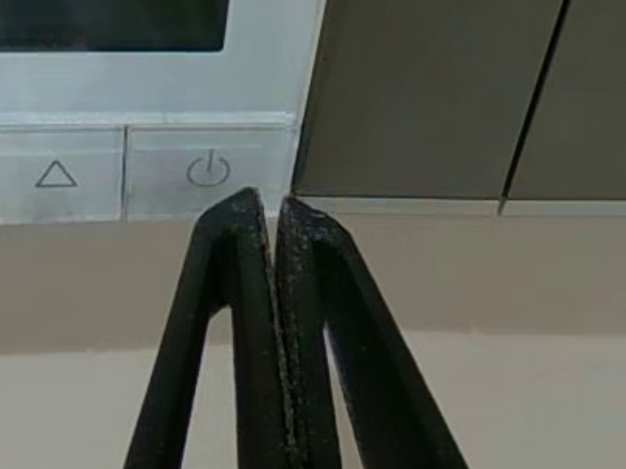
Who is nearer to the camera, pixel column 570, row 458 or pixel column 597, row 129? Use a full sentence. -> Of pixel column 570, row 458 and pixel column 597, row 129, nearest the camera position is pixel column 597, row 129.
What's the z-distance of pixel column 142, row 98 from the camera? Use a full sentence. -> Relative to the camera, pixel column 142, row 98 sits at a depth of 4.5 inches.
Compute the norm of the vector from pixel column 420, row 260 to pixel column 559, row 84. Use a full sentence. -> In the real scene, pixel column 420, row 260 and pixel column 559, row 84 are separated by 1.8 inches, point to point.
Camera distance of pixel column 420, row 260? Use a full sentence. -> Looking through the camera, pixel column 420, row 260 is about 6.5 inches away.
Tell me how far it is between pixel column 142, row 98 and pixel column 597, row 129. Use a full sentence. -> As the crow flies, pixel column 142, row 98 to pixel column 597, row 129 is 2.3 inches.
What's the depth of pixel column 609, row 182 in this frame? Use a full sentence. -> Looking through the camera, pixel column 609, row 182 is about 5.5 inches away.
